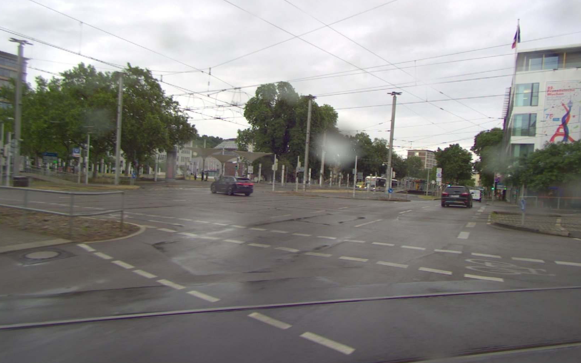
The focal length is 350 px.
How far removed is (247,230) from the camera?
933cm

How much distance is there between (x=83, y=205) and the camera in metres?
14.0

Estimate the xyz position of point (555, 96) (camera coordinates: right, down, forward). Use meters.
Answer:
(27.26, -8.44, 37.66)

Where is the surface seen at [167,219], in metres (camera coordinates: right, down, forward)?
(-3.82, 1.14, 10.68)

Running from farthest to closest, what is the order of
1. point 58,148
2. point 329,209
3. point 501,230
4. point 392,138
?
1. point 58,148
2. point 392,138
3. point 329,209
4. point 501,230

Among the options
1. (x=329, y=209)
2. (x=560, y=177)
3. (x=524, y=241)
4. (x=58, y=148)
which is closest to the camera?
(x=524, y=241)

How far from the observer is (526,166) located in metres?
32.8

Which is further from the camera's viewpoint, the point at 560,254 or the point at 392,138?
the point at 392,138

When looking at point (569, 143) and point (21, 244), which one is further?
point (569, 143)

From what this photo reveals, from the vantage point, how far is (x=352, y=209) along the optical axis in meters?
16.8

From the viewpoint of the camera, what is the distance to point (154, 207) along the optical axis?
14.4 metres

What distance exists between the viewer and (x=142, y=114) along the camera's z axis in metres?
39.4

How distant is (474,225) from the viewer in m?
12.2

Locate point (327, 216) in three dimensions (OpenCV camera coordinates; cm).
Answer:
(139, 131, 1371)

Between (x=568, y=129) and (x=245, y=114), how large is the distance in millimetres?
57791

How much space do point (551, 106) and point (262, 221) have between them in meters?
39.3

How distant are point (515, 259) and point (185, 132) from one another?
4530 cm

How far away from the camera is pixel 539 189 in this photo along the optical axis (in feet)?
120

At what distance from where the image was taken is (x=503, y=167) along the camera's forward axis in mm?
39710

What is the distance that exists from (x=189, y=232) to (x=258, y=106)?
7101cm

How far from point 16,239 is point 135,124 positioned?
3884 cm

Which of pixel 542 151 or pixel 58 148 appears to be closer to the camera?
pixel 542 151

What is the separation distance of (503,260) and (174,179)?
48.5m
